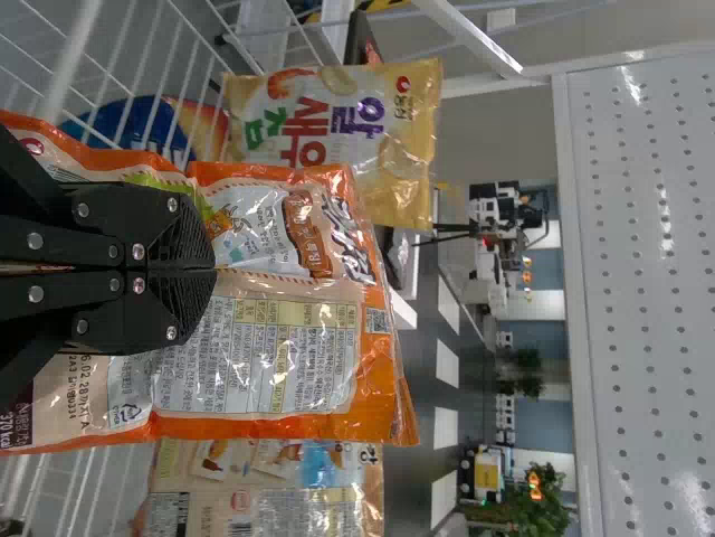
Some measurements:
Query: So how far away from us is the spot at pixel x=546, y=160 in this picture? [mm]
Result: ~2202 mm
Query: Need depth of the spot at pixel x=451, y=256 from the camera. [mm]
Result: ~6263 mm
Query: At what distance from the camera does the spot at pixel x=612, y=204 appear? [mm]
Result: ~394 mm
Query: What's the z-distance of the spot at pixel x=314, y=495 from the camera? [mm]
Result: ~347 mm
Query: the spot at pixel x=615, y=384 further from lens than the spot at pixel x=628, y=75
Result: nope
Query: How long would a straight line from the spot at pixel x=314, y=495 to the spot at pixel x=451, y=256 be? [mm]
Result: ~6066 mm
